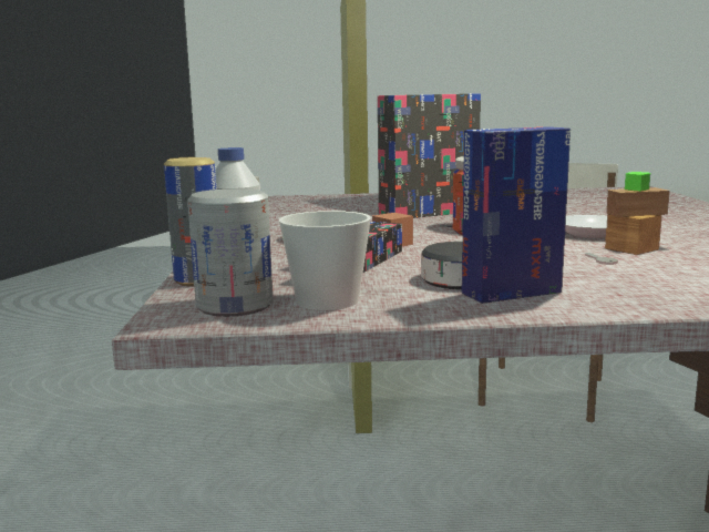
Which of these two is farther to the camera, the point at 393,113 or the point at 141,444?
the point at 141,444

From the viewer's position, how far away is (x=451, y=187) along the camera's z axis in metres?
1.151

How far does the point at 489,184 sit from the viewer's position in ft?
2.097

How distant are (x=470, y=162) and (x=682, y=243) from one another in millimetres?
414

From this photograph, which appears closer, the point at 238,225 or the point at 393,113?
the point at 238,225

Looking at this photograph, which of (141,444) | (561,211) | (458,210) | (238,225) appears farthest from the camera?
(141,444)

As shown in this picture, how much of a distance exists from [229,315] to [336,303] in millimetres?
99

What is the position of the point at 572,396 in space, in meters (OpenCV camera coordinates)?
(0.818, 0.489, 2.609)

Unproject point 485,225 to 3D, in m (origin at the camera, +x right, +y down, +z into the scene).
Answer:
(0.122, -0.038, 0.648)

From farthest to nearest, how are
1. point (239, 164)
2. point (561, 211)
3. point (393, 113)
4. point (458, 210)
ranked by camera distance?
point (393, 113)
point (458, 210)
point (239, 164)
point (561, 211)

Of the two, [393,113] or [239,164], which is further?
[393,113]

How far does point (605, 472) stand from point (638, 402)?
21.89 inches

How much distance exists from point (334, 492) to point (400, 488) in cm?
19.4

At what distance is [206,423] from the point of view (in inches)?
96.33

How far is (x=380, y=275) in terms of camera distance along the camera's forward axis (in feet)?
2.553

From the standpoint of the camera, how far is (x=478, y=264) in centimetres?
66.3

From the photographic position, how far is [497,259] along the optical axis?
2.167ft

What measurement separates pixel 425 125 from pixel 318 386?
1799 mm

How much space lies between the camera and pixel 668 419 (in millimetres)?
2409

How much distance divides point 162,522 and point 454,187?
1376mm

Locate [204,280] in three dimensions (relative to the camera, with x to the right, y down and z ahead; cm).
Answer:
(-13.8, 1.4, 63.6)

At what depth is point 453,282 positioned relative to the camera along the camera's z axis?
710 mm

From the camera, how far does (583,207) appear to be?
3.946 feet
